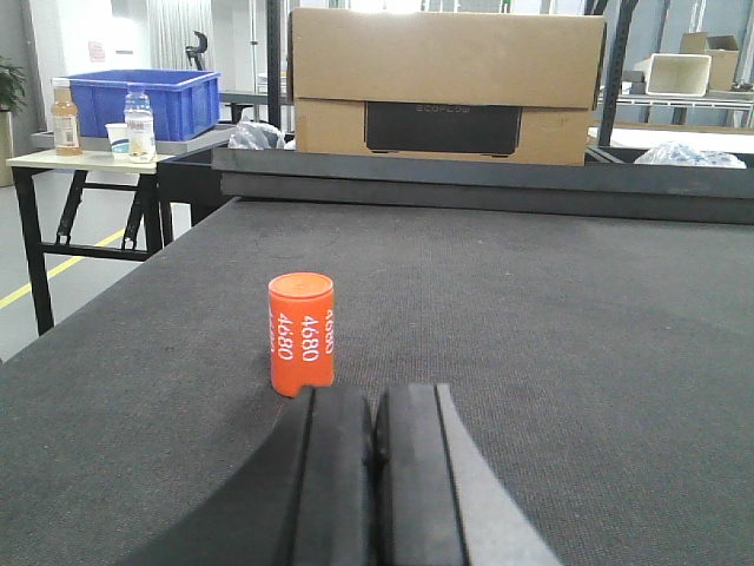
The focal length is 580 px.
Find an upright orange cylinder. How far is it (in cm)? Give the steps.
Position in the image: (303, 334)
Opposite edges: (270, 335), (334, 334)
Span in the image = √((334 - 270)² + (335 - 334)²) = 64 px
Real span ≈ 4.4 cm
Depth = focal length × real span / span in the image = 580 × 4.4 / 64 = 39.9 cm
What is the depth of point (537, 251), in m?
0.732
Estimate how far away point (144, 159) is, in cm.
147.3
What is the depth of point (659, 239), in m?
0.779
